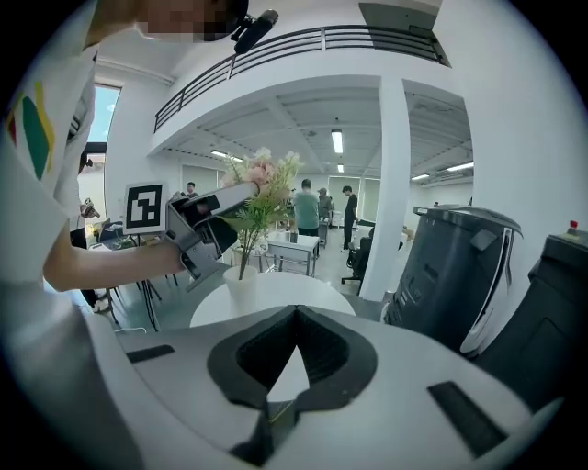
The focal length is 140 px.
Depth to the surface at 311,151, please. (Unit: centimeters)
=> 379 centimeters
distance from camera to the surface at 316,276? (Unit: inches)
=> 94 inches
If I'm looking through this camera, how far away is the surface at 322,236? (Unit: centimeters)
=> 388 centimeters
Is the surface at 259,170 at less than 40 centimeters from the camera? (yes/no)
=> Yes
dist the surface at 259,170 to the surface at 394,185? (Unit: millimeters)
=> 1277 millimeters
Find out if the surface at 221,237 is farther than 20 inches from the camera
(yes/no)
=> No
